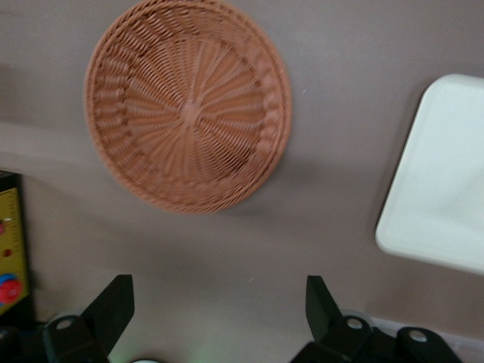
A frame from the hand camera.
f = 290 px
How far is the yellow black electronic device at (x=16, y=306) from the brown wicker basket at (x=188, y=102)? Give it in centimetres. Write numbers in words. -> Fifty-four centimetres.
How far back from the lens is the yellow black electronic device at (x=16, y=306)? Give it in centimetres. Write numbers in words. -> Fifty-eight centimetres.
